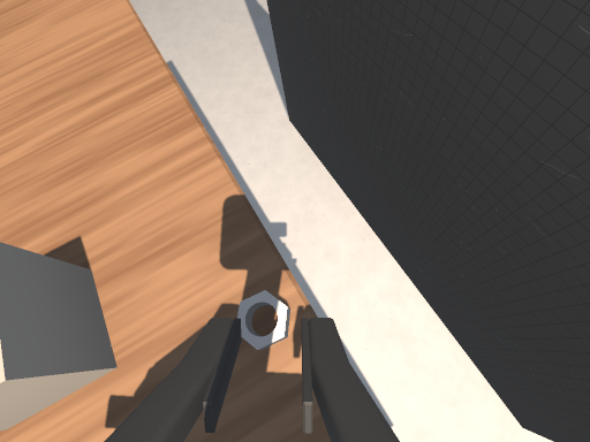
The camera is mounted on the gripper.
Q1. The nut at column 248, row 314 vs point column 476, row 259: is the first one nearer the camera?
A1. Yes

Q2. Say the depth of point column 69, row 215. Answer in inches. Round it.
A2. 6 inches

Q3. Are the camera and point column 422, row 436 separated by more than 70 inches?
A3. No

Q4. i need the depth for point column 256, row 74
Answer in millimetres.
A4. 1308 millimetres

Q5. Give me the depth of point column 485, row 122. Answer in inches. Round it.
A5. 15 inches

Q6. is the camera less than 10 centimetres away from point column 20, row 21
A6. No

